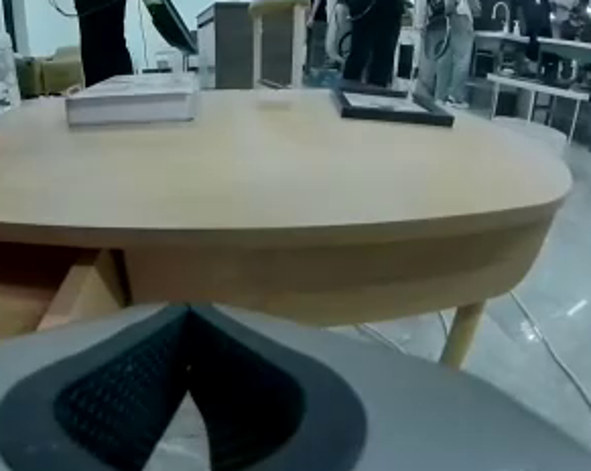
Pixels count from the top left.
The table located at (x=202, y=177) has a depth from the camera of 8.4 in.
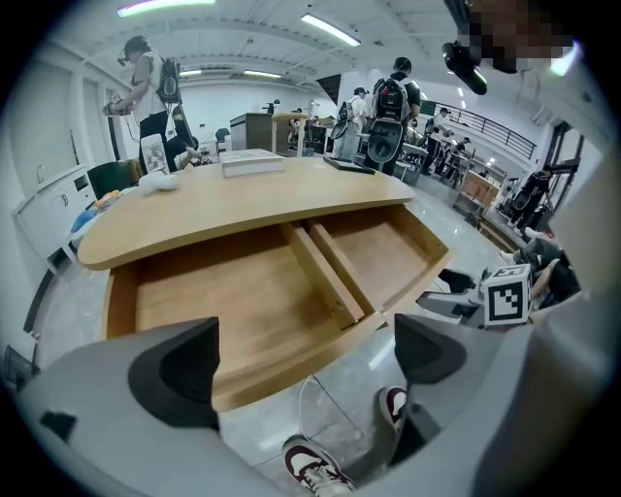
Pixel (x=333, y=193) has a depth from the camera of 11.2 in.
